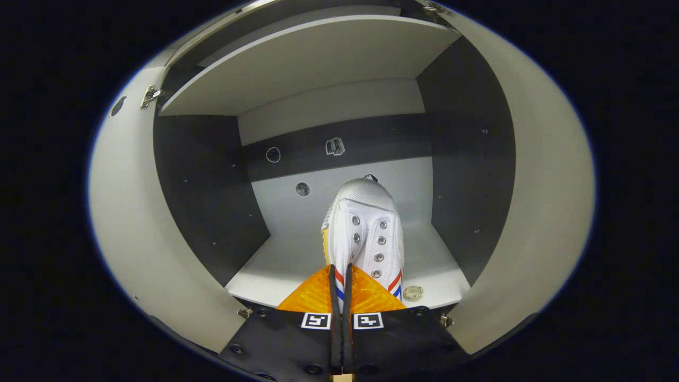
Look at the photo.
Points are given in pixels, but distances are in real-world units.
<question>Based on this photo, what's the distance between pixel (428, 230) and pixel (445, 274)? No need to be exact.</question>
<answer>Straight line: 164 millimetres.</answer>
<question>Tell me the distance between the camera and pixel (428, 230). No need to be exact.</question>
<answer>It's 379 millimetres away.</answer>
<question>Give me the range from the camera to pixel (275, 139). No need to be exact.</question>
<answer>The depth is 381 millimetres.</answer>
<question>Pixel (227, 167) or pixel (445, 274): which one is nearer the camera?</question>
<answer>That would be pixel (445, 274).</answer>
